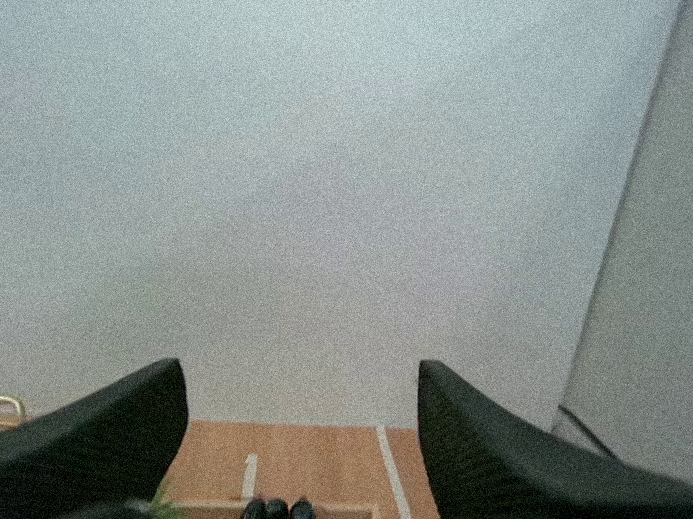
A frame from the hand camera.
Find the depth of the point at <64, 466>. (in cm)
6.9 centimeters.
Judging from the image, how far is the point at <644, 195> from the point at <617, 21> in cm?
19.6 centimeters.
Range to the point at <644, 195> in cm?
49.0 centimeters.
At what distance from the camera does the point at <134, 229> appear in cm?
45.3 centimeters.
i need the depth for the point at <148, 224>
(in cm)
45.3 centimeters.
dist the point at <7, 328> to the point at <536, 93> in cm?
65.2 centimeters.
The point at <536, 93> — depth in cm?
46.5 centimeters.
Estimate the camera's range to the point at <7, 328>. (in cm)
47.0 centimeters.
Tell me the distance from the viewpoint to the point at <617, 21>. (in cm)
45.4 centimeters.
